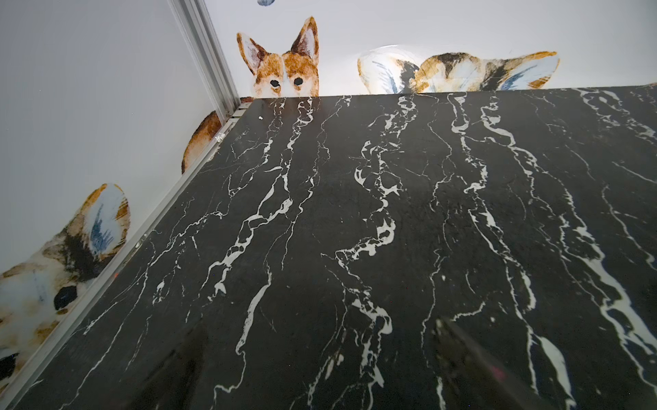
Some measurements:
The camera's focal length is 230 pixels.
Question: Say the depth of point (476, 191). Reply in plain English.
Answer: About 22.4 cm.

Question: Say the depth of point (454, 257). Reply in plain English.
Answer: About 18.4 cm.

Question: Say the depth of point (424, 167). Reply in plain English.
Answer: About 25.5 cm.

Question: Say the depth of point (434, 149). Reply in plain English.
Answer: About 27.3 cm.

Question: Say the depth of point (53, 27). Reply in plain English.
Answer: About 21.6 cm.

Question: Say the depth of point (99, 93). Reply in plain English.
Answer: About 25.5 cm.

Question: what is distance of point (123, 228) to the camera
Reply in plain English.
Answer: Estimated at 28.8 cm.

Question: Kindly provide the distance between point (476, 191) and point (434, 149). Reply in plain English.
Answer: The distance is about 7.2 cm.

